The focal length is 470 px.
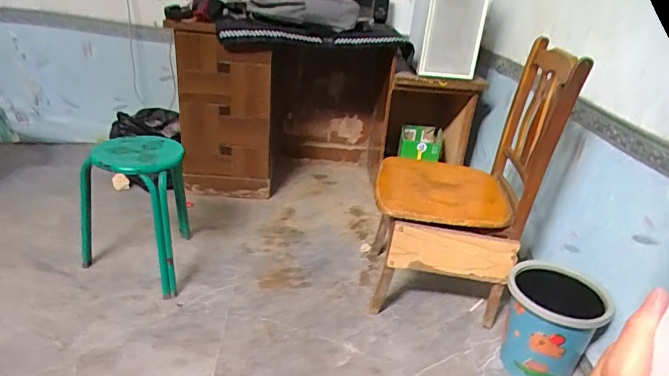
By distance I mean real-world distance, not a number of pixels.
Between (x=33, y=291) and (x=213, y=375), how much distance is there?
0.60 m

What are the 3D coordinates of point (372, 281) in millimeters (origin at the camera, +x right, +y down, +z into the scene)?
(132, 321, 1606)

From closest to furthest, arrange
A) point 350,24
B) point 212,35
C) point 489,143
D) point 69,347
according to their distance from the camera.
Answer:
point 69,347
point 212,35
point 350,24
point 489,143

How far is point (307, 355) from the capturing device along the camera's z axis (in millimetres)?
1300

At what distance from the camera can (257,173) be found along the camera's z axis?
1.95 m

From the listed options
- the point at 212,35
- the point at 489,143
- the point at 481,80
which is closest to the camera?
the point at 212,35

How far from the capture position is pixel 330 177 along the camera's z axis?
7.653ft

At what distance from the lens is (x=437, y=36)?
190.6 cm

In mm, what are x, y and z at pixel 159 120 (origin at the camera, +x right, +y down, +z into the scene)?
(-738, -283, 1962)

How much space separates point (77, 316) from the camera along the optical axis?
1298mm

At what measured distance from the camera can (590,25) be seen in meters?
1.43

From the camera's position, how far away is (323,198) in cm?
210.1

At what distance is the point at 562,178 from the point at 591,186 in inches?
5.42

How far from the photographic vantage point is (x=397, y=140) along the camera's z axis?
7.383ft

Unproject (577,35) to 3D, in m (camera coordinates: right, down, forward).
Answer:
(0.803, -0.506, 1.541)

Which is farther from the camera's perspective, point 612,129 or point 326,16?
point 326,16

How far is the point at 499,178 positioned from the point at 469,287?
379 millimetres

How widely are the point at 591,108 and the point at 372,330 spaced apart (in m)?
0.93

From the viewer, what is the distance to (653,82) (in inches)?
45.83

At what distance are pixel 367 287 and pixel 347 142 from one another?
99.9cm

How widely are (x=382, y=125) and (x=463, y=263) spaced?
0.96m

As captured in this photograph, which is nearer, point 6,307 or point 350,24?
point 6,307

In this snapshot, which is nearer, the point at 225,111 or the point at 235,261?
the point at 235,261
